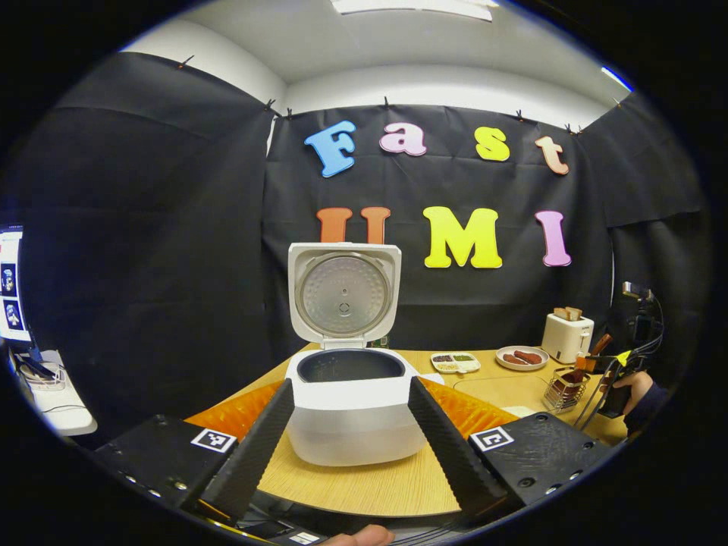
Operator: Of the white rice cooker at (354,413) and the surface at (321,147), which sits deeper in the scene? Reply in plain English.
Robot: The surface at (321,147) is further away.
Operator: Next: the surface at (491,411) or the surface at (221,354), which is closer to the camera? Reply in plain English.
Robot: The surface at (491,411) is the nearer one.
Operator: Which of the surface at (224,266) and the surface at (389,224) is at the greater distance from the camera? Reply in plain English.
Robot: My answer is the surface at (389,224).
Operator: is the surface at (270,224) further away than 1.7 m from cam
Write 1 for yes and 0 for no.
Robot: 0
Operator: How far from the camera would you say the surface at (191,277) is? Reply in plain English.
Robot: 0.692 m, roughly.
